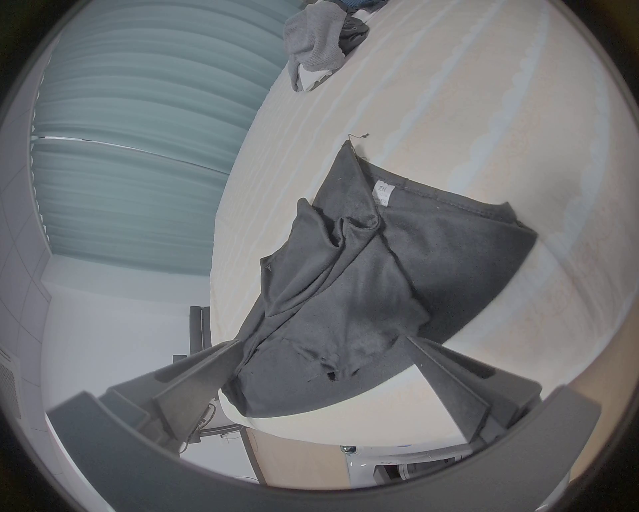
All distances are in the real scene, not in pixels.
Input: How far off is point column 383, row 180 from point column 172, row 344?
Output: 256.0cm.
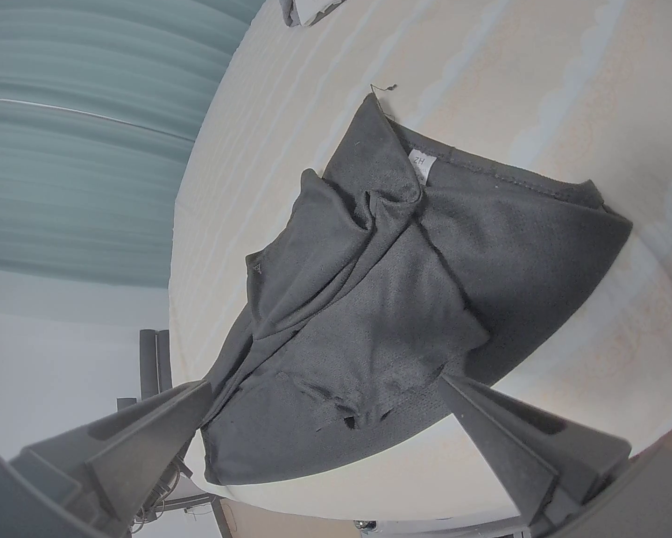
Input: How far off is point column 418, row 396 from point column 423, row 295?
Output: 5.3cm.
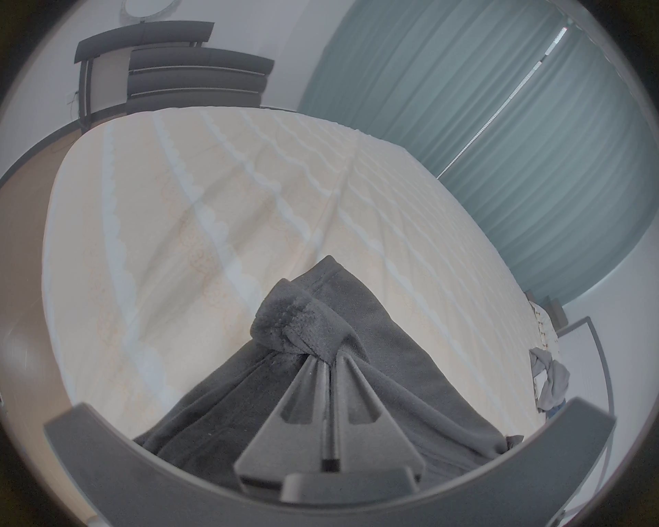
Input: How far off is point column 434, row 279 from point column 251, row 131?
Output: 36.3cm.
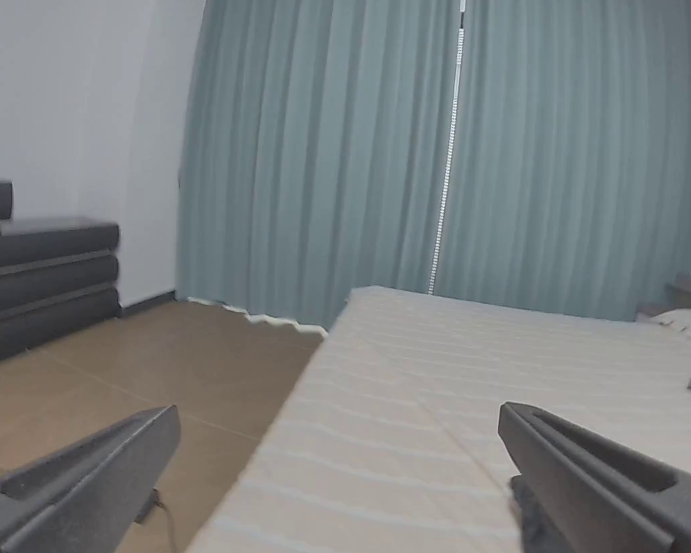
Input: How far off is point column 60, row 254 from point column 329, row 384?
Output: 148.7cm.
